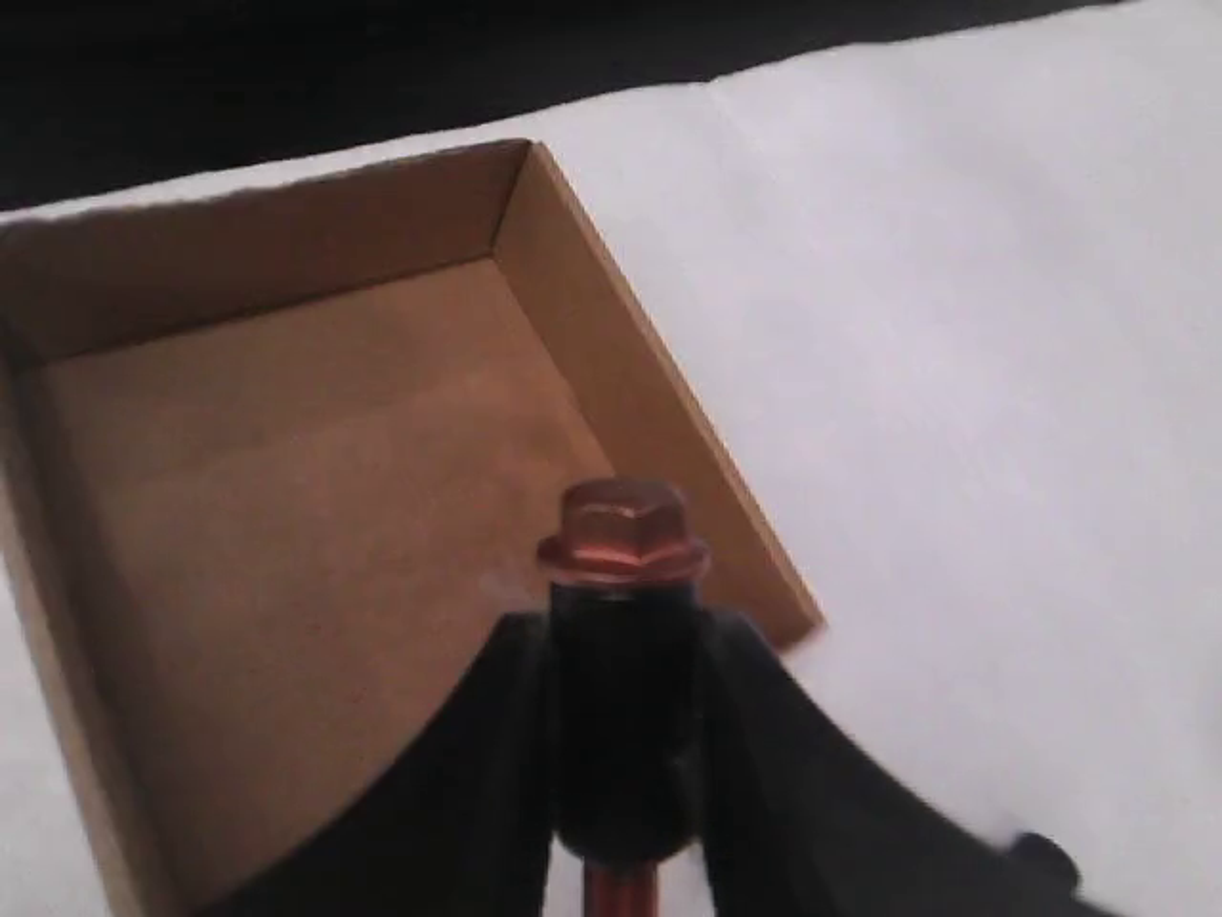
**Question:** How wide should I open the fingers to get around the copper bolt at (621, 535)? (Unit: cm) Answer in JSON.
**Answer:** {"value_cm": 1.6}

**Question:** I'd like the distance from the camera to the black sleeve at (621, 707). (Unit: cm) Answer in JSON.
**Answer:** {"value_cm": 10.3}

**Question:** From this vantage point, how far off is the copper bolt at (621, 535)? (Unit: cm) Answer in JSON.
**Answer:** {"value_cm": 10.2}

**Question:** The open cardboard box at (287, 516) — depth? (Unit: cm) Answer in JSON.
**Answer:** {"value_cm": 21.6}

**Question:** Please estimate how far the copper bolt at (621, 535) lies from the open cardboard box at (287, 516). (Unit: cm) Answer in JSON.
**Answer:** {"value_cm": 13.6}

